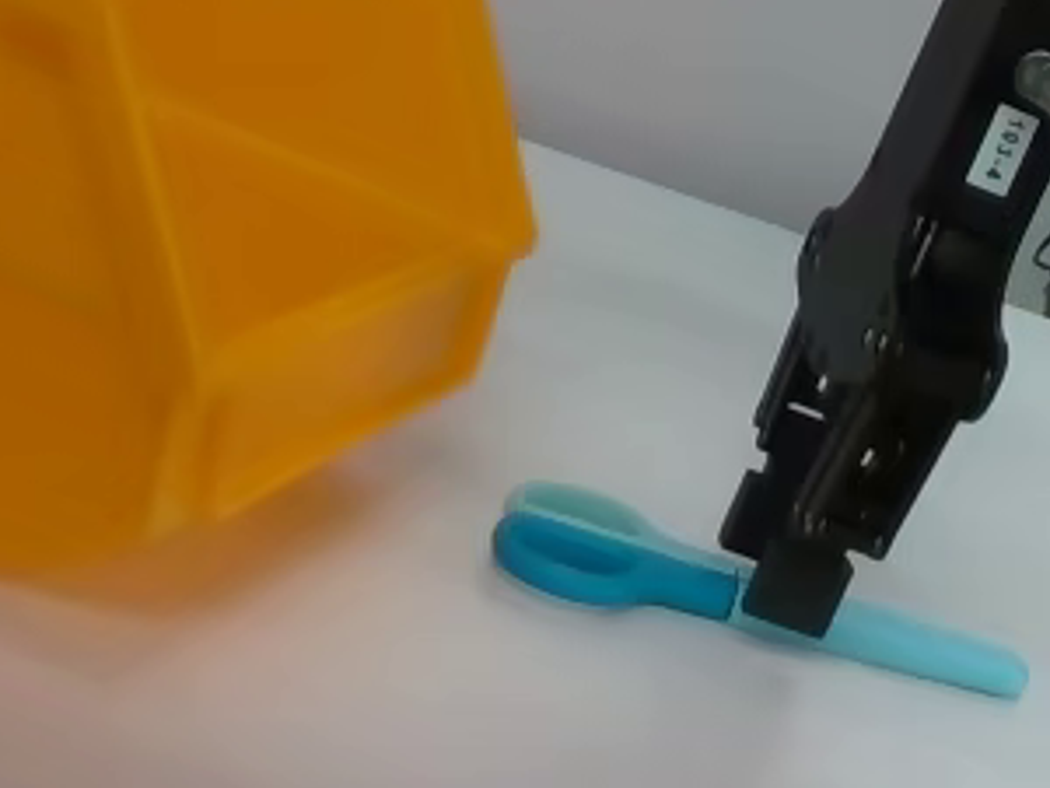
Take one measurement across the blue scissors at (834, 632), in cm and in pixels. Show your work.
True span ≈ 12.1 cm
Opposite edges: (497, 520), (1021, 695)
Span in pixels = sqrt((1021 - 497)^2 + (695 - 520)^2) = 552 px
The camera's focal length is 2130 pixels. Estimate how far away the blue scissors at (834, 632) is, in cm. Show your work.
Depth = focal length * true span / span in pixels = 2130 * 12.1 / 552 = 46.7 cm
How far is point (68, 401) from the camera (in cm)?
37.3
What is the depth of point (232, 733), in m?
0.371
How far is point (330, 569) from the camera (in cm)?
43.6
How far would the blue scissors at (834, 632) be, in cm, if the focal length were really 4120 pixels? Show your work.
Depth = focal length * true span / span in pixels = 4120 * 12.1 / 552 = 90.3 cm
